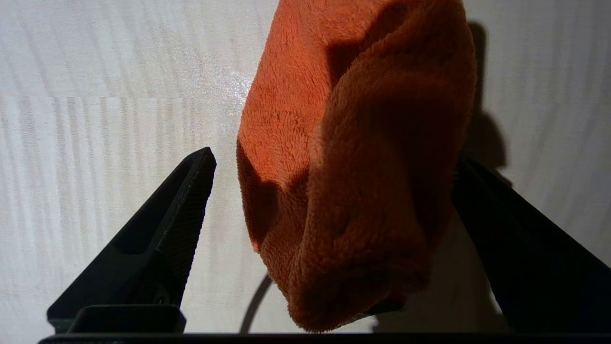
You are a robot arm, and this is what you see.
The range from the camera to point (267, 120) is 4.8 inches.
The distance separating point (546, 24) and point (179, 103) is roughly 7.4 inches.
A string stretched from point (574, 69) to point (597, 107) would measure 0.9 inches.
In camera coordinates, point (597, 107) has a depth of 5.9 inches.
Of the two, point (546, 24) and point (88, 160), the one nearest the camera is point (546, 24).
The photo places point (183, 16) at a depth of 6.2 inches.
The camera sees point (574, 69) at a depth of 5.8 inches.
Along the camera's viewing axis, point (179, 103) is 6.7 inches out.
